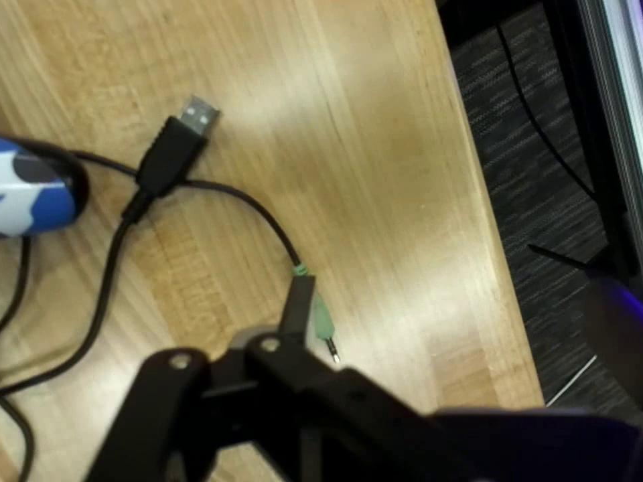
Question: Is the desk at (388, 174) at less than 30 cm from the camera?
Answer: yes

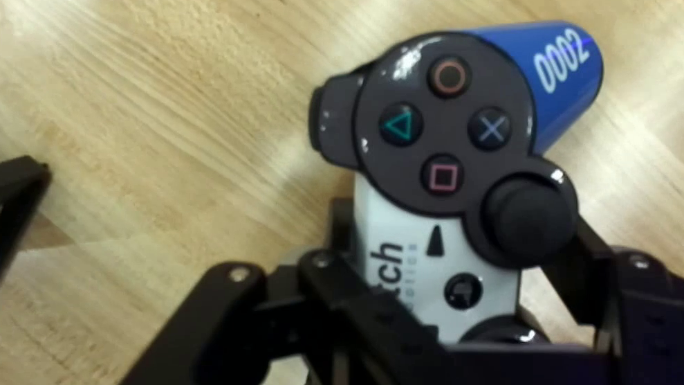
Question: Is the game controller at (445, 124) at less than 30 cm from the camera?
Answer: yes

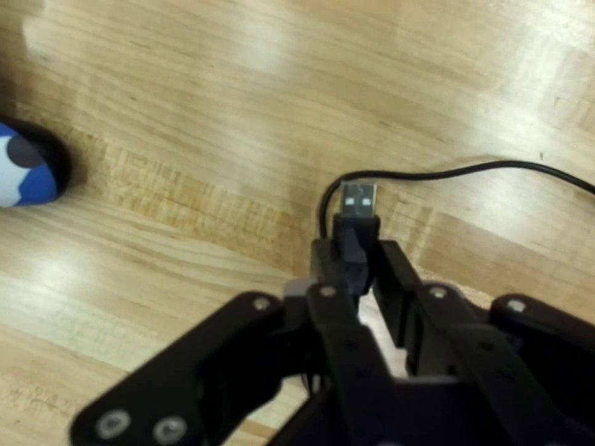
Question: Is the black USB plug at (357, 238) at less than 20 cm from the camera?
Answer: yes

